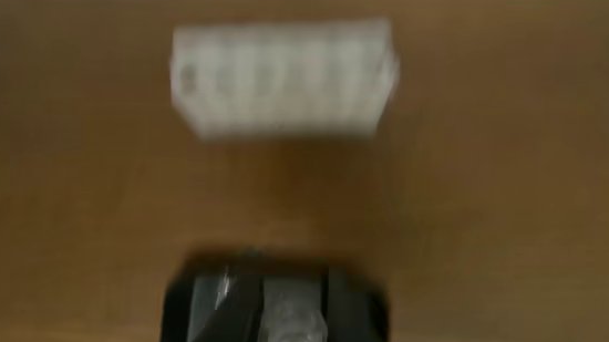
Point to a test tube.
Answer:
[293,337]

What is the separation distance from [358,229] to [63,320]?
0.966 ft

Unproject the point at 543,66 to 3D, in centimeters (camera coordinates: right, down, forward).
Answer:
(25.8, -11.3, 39.8)

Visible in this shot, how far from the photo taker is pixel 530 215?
1.153 feet

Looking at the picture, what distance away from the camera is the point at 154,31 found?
42.1 centimetres

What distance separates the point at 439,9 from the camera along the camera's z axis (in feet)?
1.380

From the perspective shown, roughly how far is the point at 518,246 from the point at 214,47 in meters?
0.333

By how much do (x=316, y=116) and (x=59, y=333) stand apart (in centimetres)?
31.8

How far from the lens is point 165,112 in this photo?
39.2cm

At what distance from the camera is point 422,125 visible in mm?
381

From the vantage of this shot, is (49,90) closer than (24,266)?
No

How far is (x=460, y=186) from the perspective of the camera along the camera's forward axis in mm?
361

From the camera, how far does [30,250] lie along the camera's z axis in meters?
0.352

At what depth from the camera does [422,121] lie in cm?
38.3

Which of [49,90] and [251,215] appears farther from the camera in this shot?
[49,90]

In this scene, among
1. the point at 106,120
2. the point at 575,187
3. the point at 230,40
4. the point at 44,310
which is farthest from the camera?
the point at 106,120

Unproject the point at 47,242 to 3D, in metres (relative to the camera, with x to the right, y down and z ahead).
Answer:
(-0.260, 0.073, 0.354)

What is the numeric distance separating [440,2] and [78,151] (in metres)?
0.439
